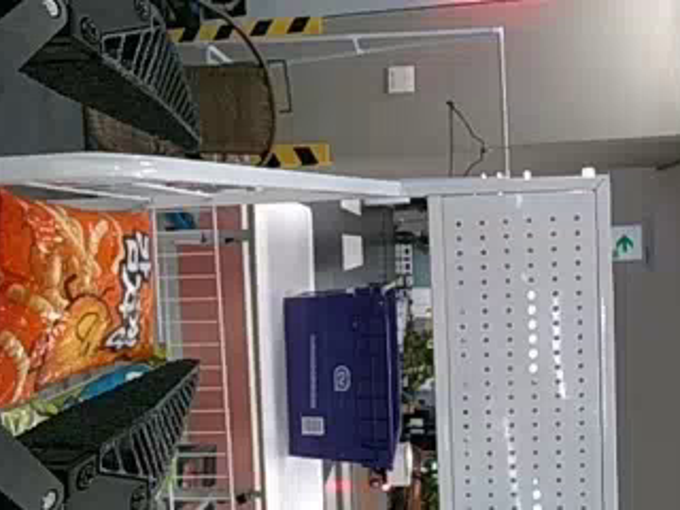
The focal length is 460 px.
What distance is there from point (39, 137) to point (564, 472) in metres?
1.852

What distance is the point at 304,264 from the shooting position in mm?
1697

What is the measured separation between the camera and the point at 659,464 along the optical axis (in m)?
2.755

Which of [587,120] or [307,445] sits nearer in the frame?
[307,445]

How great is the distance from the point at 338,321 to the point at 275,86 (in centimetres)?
137.6

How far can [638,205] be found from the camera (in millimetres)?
2819

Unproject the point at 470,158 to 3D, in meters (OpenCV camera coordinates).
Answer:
(0.622, -0.459, 2.139)

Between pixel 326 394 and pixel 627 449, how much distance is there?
297.5 centimetres

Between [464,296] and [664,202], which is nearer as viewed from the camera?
[464,296]

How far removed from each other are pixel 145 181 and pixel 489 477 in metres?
0.458

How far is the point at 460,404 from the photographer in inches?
19.53

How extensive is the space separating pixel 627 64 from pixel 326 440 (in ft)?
6.656

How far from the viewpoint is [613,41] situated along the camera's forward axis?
1.966 m

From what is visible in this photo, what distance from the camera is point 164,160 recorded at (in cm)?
29.6

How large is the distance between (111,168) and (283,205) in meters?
1.255

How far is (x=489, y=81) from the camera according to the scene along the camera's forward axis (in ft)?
6.791

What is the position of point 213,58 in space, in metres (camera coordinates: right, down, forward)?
(-0.515, -0.808, 1.928)

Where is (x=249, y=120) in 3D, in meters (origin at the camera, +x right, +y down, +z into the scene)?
(-0.310, -0.470, 1.628)

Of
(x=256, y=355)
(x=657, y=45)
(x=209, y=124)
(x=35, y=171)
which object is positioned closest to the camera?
(x=35, y=171)

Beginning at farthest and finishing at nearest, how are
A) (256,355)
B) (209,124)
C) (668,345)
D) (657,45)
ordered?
(668,345) → (657,45) → (209,124) → (256,355)

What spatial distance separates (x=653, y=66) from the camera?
1930mm

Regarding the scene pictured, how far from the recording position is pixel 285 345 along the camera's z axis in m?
1.462
